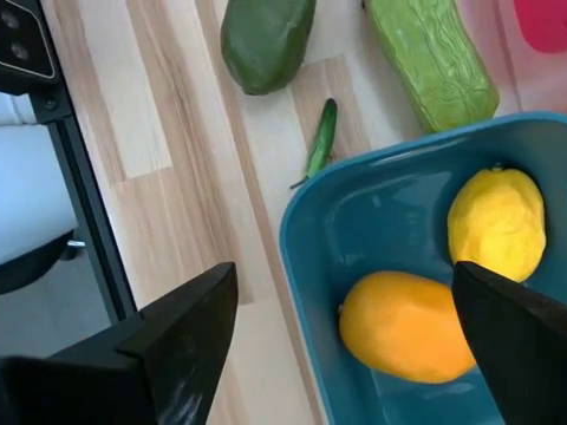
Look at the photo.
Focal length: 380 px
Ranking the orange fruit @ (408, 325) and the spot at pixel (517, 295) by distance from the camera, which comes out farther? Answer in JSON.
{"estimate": "orange fruit @ (408, 325)"}

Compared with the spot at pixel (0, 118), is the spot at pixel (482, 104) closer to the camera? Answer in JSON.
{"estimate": true}

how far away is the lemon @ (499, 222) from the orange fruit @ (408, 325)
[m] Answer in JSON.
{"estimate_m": 0.069}

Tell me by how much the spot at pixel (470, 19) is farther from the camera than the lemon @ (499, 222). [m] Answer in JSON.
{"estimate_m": 0.036}

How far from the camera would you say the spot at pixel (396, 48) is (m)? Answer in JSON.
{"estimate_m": 0.194}

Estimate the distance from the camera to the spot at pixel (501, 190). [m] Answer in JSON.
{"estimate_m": 0.189}

